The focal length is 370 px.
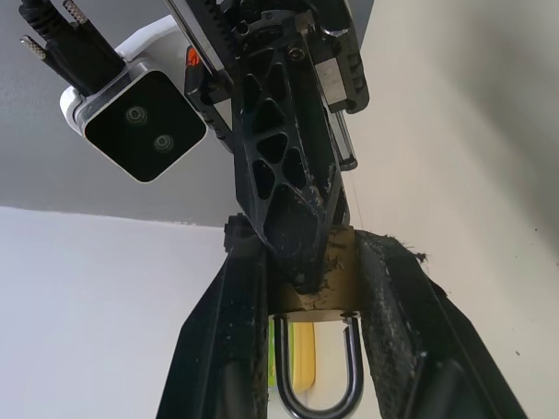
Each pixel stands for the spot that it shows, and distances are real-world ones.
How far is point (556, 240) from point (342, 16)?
159 mm

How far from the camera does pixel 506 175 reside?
224mm

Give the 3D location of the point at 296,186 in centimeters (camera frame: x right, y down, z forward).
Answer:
(0.4, -0.5, 8.7)

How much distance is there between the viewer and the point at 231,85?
0.113 meters

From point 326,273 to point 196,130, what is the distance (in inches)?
4.29

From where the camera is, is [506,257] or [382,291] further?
[506,257]

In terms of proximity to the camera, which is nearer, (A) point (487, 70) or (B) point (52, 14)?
(B) point (52, 14)

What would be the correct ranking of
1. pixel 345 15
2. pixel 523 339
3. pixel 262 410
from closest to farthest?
1. pixel 262 410
2. pixel 345 15
3. pixel 523 339

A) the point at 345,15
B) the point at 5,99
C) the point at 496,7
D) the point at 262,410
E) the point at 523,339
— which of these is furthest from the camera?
the point at 5,99

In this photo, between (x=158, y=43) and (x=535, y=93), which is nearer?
(x=158, y=43)

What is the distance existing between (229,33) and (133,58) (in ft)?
0.148

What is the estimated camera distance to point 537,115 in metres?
0.204

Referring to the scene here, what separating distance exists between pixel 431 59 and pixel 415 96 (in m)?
0.037

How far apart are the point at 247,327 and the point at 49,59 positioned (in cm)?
11.8

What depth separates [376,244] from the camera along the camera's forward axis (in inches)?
3.20

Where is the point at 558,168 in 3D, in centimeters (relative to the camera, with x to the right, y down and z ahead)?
(14.4, -2.1, 18.7)

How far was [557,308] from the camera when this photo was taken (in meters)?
0.178

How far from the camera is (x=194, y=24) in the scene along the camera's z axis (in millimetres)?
108

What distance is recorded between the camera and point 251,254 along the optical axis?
0.257ft

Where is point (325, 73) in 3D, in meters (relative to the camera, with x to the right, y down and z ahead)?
(0.016, -0.048, 0.128)

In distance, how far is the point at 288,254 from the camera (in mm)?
84

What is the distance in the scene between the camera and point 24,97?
2.249 ft

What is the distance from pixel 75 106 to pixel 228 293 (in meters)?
0.106
